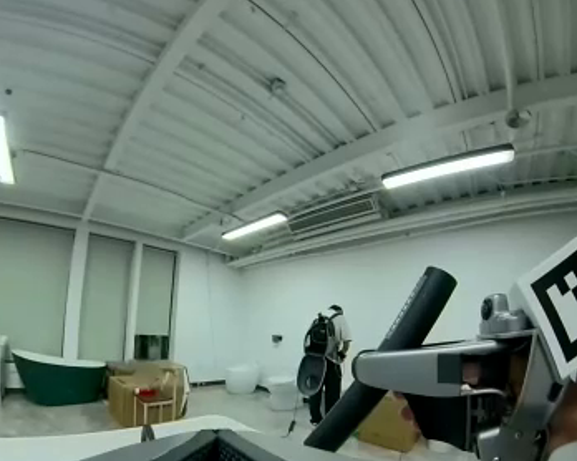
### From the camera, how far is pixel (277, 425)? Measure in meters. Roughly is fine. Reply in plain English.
Pixel (277, 425) has a depth from the camera of 2.54m.

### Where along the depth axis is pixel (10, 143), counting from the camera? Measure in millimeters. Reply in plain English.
The depth of pixel (10, 143) is 1694mm.

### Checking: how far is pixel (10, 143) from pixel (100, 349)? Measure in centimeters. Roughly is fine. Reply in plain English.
Between pixel (10, 143) and pixel (100, 349), the distance is 316cm.

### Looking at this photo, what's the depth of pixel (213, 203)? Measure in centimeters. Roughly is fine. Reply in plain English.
The z-distance from the camera to pixel (213, 203) is 367cm.

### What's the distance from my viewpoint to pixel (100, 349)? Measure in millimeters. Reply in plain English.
The distance between the lens and pixel (100, 349) is 2877mm.

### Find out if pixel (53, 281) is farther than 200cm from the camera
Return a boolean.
true

